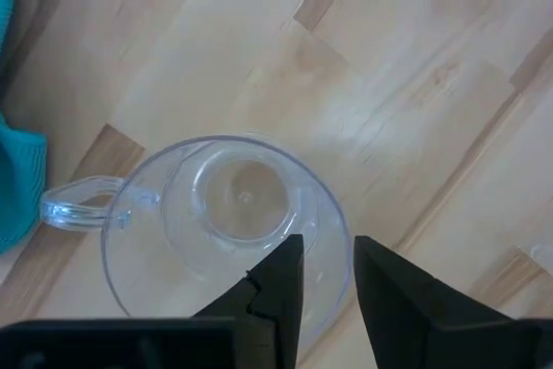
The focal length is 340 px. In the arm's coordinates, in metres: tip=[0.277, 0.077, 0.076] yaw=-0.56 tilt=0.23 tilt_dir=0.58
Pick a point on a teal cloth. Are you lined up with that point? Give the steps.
Teal cloth: at (3, 151)
Going straight down, the gripper lands at: (304, 207)
Gap right in the image ~ -0.139 m
Gap up in the image ~ 0.031 m
Image right, in the arm's axes = (cos(yaw), sin(yaw)) = (cos(-0.56), sin(-0.56)) = (0.847, -0.531)
Image up, in the arm's axes = (-sin(yaw), cos(yaw)) = (0.531, 0.847)
Move = gap right * image right + gap up * image up = -0.139 * (0.847, -0.531) + 0.031 * (0.531, 0.847) = (-0.101, 0.100) m
Goal = tip + move = (0.277, 0.077) + (-0.101, 0.100) = (0.176, 0.177) m
Length of the move = sqrt((-0.101)**2 + 0.100**2) = 0.142 m
Lined up (within 0.02 m)? 0.142 >= 0.02, so no
